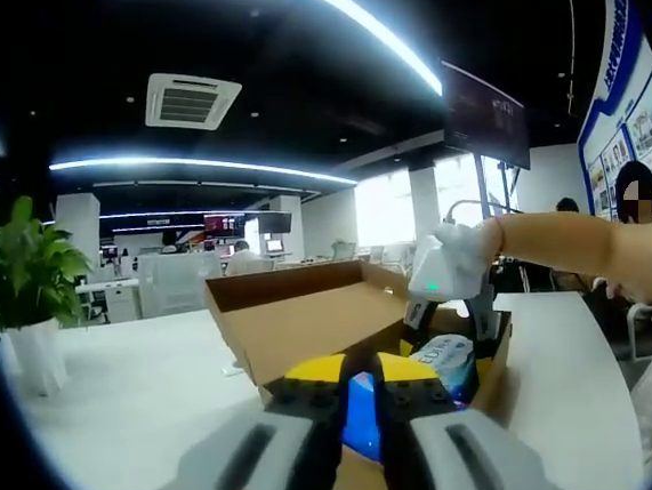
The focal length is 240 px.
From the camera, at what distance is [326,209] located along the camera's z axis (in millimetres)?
5786

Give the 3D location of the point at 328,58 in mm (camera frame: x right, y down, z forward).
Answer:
(-46, -1820, 1832)

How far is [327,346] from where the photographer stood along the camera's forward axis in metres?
0.25

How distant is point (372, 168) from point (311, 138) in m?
1.86

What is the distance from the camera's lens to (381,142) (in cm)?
394.3

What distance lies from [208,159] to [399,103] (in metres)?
3.05

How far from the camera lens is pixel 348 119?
3093mm

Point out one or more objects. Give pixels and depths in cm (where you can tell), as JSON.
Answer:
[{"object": "potted plant", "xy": [25, 281]}, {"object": "wipes pack", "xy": [442, 355], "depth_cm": 24.4}]

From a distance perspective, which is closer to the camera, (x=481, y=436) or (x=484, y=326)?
(x=481, y=436)

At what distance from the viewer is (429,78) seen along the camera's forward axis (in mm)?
1832

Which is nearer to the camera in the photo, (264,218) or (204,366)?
(204,366)

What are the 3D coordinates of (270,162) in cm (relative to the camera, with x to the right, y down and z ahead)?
(-107.5, -152.8, 423.3)

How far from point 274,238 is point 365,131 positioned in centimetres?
223.0

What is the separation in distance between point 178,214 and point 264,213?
3016mm

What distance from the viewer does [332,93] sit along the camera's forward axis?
2.44 meters

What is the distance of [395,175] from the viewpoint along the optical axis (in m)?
4.78

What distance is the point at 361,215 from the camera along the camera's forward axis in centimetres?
538.5

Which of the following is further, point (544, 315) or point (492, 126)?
point (492, 126)
